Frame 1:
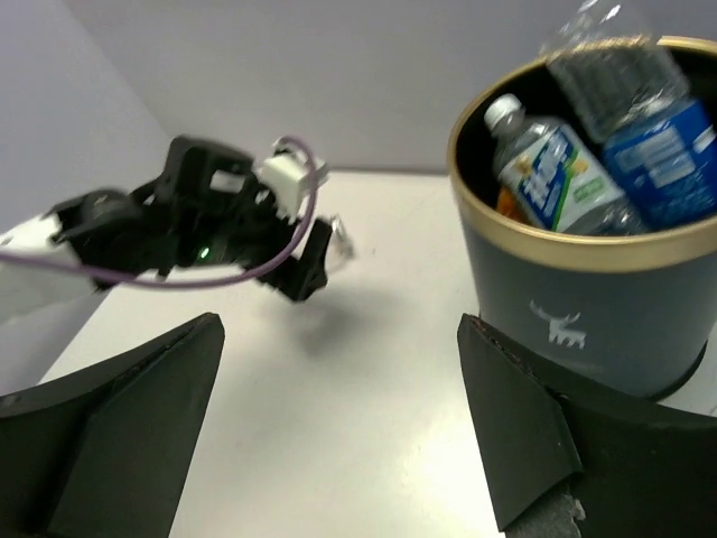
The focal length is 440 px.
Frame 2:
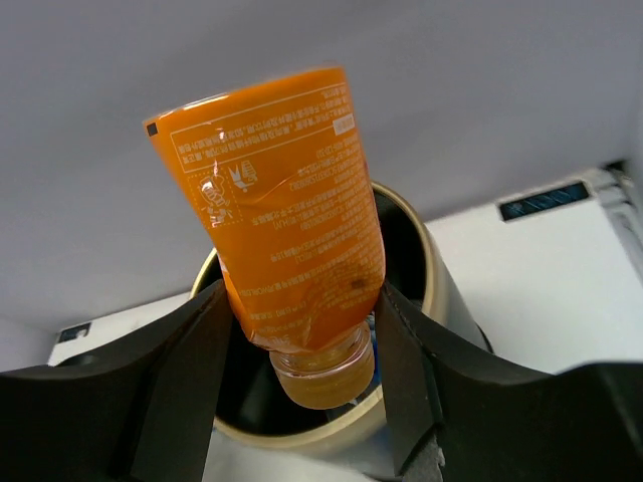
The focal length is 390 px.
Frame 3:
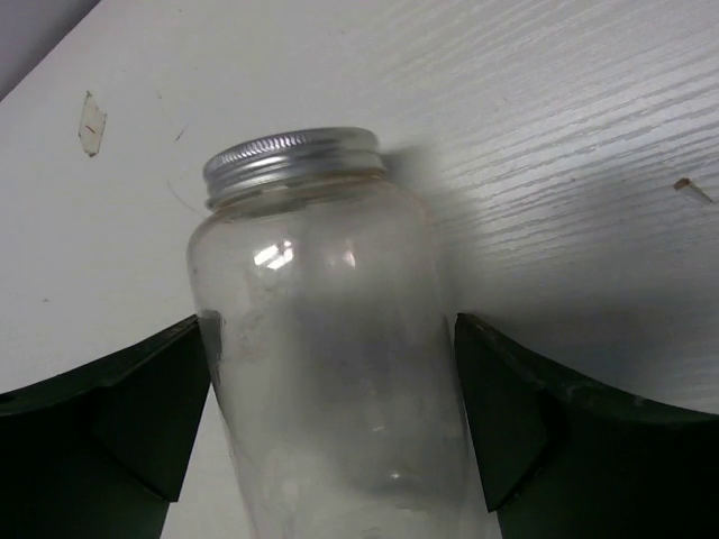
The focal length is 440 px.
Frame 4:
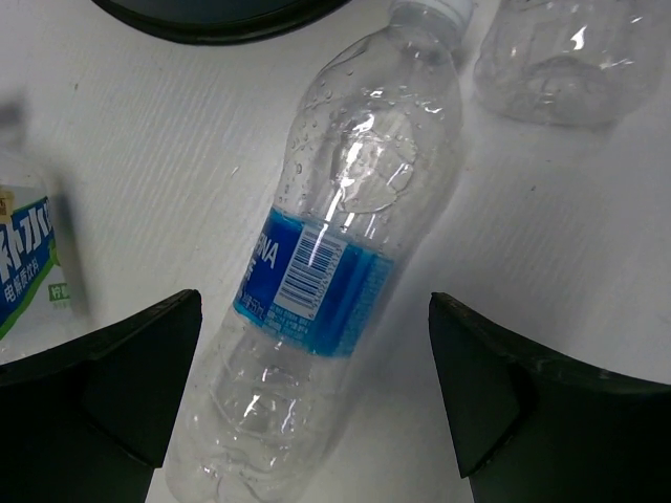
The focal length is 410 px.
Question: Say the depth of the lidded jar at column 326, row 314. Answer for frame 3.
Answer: Approx. 11.2 cm.

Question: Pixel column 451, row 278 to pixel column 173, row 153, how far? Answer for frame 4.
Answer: Approx. 15.7 cm.

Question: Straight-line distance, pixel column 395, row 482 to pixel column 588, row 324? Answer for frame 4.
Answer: Approx. 12.2 cm.

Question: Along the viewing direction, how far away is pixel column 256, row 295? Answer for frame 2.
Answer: Approx. 11.7 cm.

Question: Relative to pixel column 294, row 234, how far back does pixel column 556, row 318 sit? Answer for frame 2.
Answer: Approx. 34.0 cm.

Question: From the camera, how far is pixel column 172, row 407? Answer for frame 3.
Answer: Approx. 11.3 cm.

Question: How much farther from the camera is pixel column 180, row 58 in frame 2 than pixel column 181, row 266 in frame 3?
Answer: 18.8 cm.

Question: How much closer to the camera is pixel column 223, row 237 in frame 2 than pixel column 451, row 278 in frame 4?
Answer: 8.8 cm.

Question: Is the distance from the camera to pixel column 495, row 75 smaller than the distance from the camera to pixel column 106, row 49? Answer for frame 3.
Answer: Yes.

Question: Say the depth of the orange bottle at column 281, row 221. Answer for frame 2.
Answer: Approx. 10.8 cm.

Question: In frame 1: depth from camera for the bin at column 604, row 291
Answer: Approx. 29.0 cm.

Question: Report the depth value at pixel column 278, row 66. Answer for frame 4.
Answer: Approx. 20.7 cm.

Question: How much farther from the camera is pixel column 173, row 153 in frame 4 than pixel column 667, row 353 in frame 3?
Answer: 9.4 cm.

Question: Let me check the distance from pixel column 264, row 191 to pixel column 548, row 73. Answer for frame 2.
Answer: Approx. 44.2 cm.

